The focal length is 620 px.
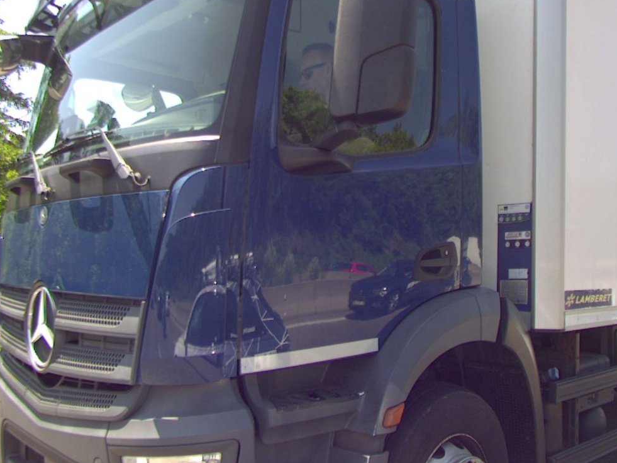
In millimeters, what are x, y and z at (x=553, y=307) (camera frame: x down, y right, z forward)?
(374, 1244, 3181)

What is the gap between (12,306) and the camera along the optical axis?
133 inches

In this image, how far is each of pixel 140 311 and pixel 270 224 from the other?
0.62 meters

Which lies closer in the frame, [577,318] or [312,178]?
[312,178]

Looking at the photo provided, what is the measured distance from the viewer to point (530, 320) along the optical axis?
311 cm

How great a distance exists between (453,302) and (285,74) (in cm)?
120

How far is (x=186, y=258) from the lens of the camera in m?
2.11

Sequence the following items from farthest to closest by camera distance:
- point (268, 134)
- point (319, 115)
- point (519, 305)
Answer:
point (519, 305), point (319, 115), point (268, 134)

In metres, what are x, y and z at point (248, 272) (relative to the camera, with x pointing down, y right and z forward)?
(0.13, -0.19, 2.02)

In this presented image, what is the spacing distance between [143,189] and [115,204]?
0.17 metres

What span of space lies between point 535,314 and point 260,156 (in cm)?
189

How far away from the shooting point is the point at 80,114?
3766 millimetres

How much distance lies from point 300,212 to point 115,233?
0.77 m

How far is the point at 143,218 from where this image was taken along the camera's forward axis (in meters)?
2.37

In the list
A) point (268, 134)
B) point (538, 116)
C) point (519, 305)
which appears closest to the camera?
point (268, 134)

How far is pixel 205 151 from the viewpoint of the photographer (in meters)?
2.20

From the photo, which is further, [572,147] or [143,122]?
[572,147]

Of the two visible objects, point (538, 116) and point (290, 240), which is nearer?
point (290, 240)

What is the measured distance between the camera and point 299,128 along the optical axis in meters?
2.25

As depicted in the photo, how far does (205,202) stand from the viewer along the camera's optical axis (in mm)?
2159

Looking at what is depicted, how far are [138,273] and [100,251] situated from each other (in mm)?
303

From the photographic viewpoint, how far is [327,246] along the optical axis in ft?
7.47

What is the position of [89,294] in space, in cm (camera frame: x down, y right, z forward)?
(26, -93, 262)
